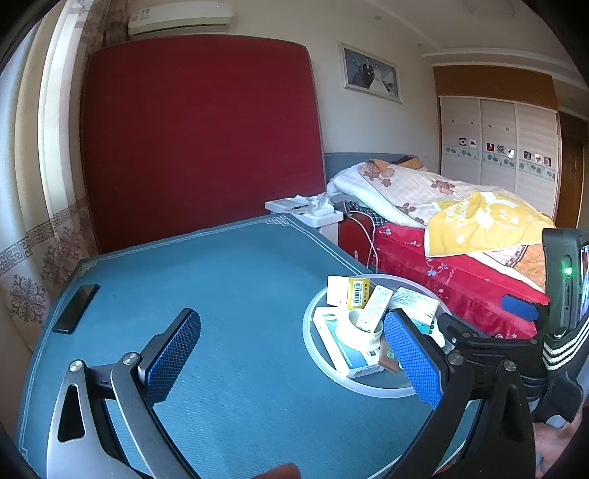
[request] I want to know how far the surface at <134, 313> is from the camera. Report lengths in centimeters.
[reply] 34 centimeters
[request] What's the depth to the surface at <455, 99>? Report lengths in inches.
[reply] 95 inches
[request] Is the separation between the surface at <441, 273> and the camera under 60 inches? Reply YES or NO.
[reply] YES
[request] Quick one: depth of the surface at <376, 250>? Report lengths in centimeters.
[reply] 146 centimeters
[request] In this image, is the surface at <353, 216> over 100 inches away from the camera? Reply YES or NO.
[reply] NO
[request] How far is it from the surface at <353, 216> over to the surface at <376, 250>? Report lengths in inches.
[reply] 13 inches
